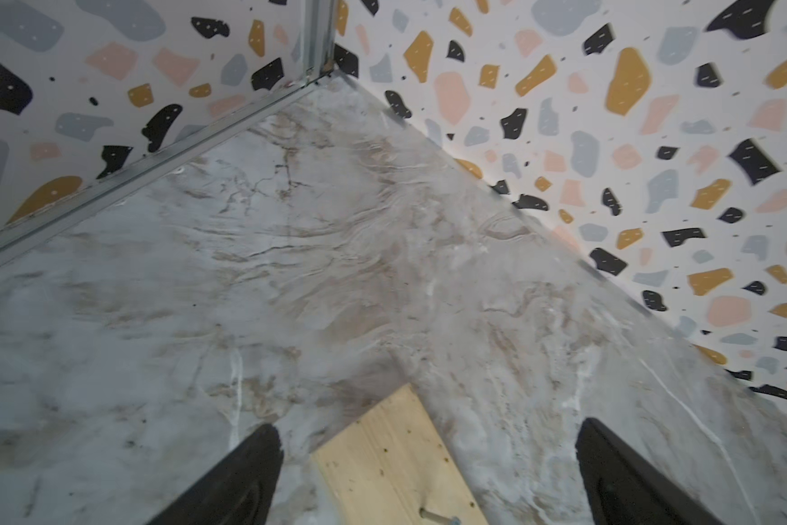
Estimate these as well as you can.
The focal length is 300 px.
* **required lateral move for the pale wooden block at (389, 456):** left
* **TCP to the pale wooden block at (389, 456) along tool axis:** 7.2 centimeters
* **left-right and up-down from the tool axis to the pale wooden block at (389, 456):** left 2.7 centimeters, then down 12.1 centimeters
